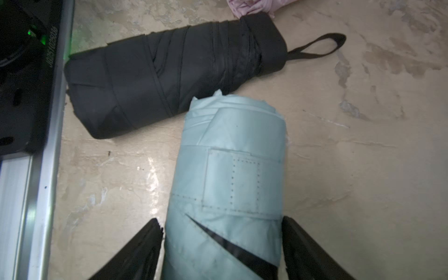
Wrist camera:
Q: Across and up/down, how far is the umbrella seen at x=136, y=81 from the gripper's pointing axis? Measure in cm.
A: Left: 5.7 cm, up: 7.3 cm.
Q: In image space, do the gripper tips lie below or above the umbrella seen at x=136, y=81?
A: Below.
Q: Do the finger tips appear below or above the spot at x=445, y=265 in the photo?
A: Above.
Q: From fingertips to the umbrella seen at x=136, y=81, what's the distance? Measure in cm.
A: Approximately 10.3 cm.
